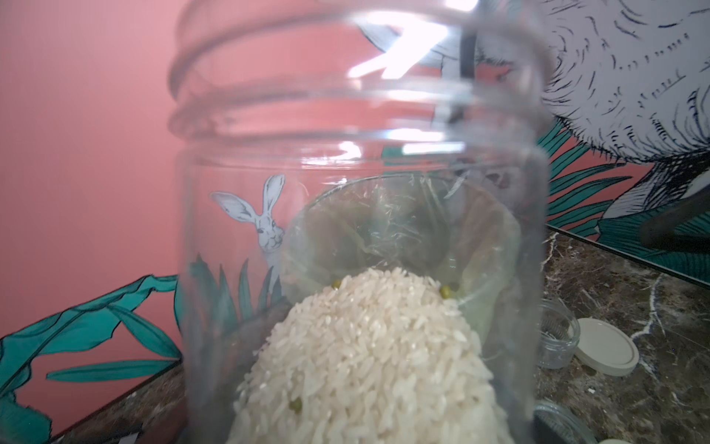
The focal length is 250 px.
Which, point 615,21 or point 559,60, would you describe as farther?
point 559,60

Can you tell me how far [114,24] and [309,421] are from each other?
524 mm

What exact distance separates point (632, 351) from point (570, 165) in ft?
1.34

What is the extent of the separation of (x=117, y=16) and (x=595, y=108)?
0.89m

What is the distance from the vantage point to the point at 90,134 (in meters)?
0.37

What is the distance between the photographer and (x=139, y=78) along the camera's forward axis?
37.9 cm

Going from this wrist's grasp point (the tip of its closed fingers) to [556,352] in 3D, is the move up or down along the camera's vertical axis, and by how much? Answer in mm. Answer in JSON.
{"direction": "down", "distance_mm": 139}

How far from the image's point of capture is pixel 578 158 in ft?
1.97

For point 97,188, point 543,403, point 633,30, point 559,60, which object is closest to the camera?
point 543,403

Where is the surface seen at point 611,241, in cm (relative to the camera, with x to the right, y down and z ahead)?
(64.2, 5.9, 60.5)

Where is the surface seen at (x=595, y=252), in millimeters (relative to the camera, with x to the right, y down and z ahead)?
(555, 78, 558)

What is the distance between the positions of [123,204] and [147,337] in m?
0.26

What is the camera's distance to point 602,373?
37.8 centimetres

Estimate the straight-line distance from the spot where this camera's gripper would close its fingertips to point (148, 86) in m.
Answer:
0.49

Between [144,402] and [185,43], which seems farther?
[144,402]

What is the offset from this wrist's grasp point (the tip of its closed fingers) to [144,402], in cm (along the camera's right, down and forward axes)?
(-38.8, 28.3, 37.6)

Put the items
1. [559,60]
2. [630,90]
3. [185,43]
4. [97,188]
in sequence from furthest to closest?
1. [559,60]
2. [630,90]
3. [97,188]
4. [185,43]

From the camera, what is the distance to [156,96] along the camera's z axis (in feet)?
1.30

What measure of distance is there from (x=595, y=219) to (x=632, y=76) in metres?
0.30

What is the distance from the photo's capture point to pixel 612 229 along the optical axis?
1.959 ft

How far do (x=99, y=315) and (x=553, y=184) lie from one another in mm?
1048

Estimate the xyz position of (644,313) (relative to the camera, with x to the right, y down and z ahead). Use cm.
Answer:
(51.9, 16.1, 43.6)

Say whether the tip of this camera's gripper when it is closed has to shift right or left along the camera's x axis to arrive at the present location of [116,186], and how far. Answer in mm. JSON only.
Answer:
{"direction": "left", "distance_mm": 376}

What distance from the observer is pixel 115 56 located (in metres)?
0.36

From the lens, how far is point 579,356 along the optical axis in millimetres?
398

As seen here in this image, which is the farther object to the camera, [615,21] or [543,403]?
[615,21]

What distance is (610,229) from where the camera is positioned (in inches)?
23.64
